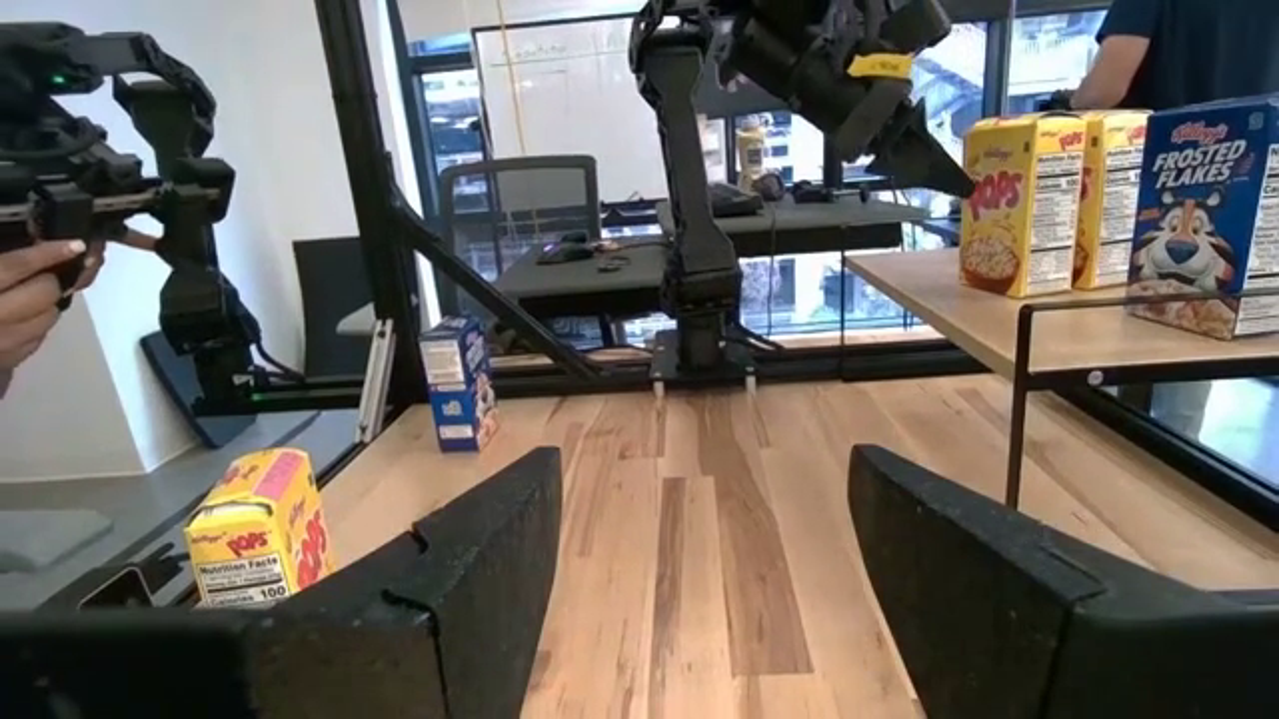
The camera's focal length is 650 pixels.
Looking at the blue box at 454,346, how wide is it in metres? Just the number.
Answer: 0.060
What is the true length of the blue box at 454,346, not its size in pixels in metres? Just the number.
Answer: 0.134
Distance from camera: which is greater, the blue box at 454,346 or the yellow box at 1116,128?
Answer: blue box
